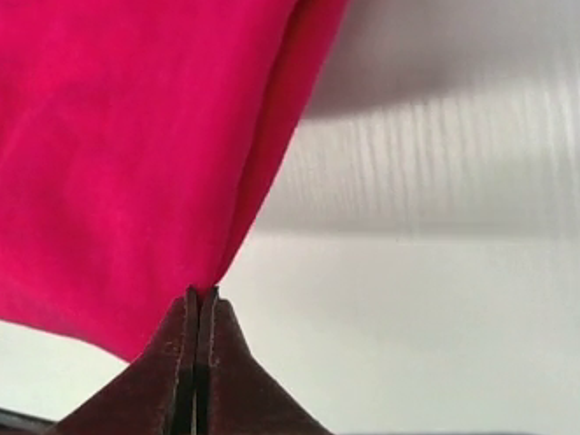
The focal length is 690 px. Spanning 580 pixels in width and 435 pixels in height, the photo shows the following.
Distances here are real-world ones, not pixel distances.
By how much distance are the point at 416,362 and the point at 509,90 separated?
0.108 m

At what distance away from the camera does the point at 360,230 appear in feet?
0.814

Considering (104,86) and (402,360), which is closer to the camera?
(104,86)

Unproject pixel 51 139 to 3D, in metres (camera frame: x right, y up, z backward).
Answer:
(-0.069, 0.023, -0.194)

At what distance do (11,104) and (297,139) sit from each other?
0.097 meters

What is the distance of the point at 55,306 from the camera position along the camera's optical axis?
172 mm

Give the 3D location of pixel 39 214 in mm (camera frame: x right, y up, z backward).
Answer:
(-68, 1, -180)

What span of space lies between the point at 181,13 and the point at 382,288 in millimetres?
120

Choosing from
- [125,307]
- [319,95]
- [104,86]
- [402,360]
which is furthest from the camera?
[402,360]

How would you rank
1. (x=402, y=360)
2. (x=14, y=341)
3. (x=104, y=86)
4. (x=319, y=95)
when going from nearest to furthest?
(x=104, y=86)
(x=319, y=95)
(x=402, y=360)
(x=14, y=341)

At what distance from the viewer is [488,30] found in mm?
202

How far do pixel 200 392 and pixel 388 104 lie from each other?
15.1 centimetres

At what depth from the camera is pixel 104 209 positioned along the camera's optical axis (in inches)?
6.76

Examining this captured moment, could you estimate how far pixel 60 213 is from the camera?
0.585ft

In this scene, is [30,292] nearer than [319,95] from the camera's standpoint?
Yes

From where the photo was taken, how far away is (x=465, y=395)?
0.850 ft

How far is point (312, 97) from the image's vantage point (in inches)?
9.20

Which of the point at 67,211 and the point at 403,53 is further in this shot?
the point at 403,53

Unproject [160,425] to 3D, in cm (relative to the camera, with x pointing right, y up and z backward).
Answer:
(-1.5, -2.4, -7.9)

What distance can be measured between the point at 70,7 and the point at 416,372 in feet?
0.598

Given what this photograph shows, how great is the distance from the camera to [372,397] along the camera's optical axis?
0.915 feet

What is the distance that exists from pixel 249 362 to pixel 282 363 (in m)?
0.192

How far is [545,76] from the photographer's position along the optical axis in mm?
201
